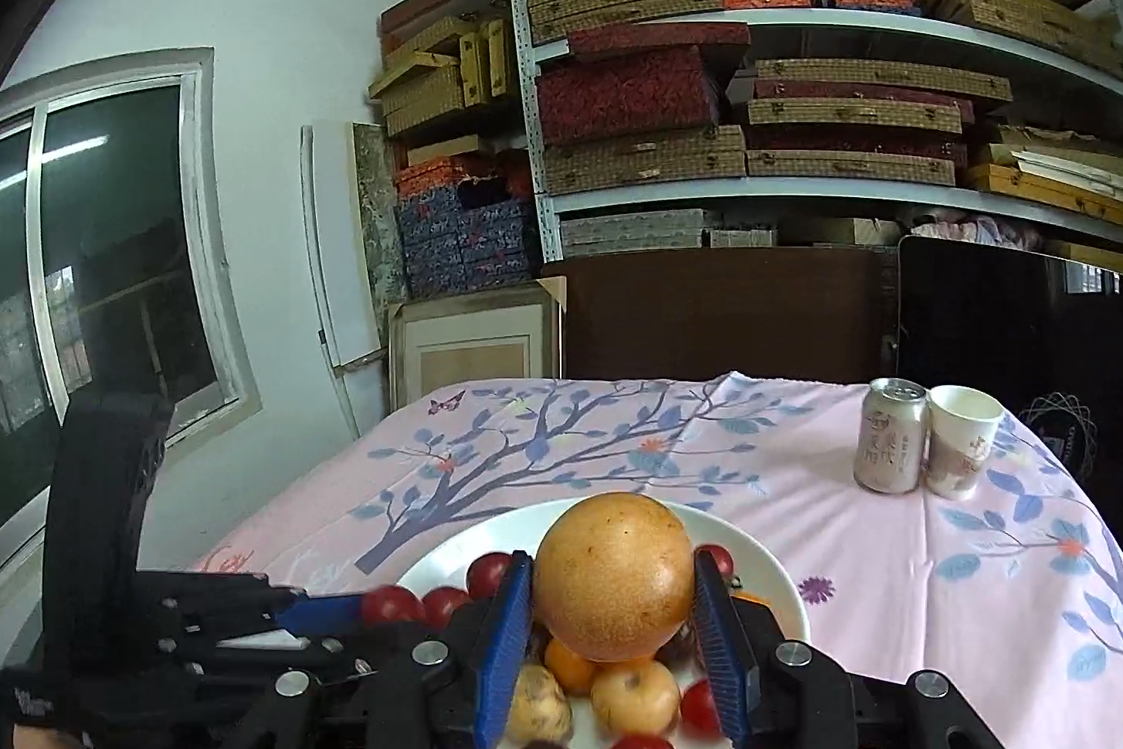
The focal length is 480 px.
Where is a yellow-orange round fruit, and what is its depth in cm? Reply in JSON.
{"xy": [612, 566], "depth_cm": 10.4}
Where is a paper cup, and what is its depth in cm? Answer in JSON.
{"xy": [956, 458], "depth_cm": 32.8}
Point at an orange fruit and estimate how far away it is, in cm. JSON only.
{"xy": [574, 672], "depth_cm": 22.3}
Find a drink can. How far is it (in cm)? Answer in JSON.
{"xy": [891, 413], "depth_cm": 34.7}
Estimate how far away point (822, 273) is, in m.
1.010
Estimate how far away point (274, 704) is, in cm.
5.4
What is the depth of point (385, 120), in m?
1.281
